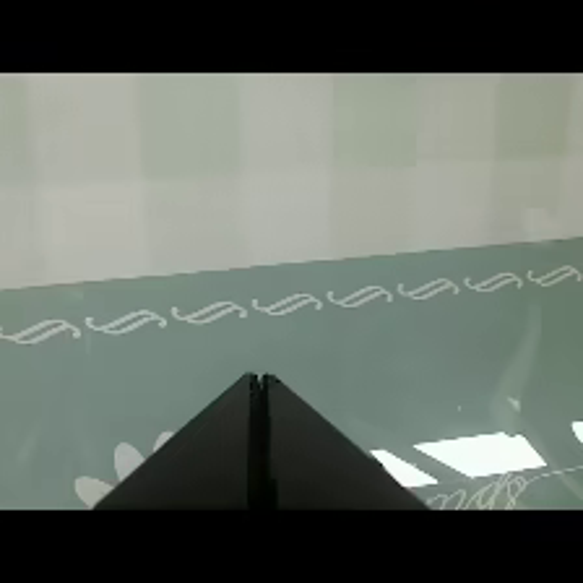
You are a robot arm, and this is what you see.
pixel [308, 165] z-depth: 10.3 inches
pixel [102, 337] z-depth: 10.1 inches
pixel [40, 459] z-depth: 10.4 inches
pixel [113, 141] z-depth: 9.4 inches
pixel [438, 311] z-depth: 11.7 inches
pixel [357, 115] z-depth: 10.3 inches
